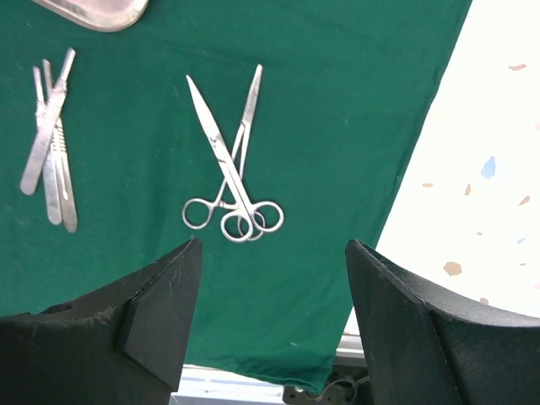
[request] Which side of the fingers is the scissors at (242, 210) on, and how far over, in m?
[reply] Laterally, the scissors at (242, 210) lies away from the gripper tips by 0.027 m to the left.
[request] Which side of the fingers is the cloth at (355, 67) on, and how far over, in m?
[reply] Laterally, the cloth at (355, 67) lies away from the gripper tips by 0.058 m to the right.
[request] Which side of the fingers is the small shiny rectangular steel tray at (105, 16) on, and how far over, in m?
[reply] Laterally, the small shiny rectangular steel tray at (105, 16) lies away from the gripper tips by 0.111 m to the left.
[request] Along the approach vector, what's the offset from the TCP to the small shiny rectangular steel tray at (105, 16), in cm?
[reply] Along the gripper's pointing direction, the small shiny rectangular steel tray at (105, 16) lies ahead of the fingertips by 15.3 cm.
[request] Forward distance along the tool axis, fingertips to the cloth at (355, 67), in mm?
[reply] In the gripper's forward direction, the gap from the tips to the cloth at (355, 67) measures 147 mm.
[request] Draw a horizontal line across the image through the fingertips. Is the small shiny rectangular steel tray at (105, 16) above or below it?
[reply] The small shiny rectangular steel tray at (105, 16) appears above the fingertips in the image.
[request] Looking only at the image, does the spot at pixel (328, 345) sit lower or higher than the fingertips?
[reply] In the image, the spot at pixel (328, 345) appears lower than the fingertips.
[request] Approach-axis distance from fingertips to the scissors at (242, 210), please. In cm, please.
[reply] The forward offset of the scissors at (242, 210) from the gripper's fingertips along the gripper's axis is 9.4 cm.
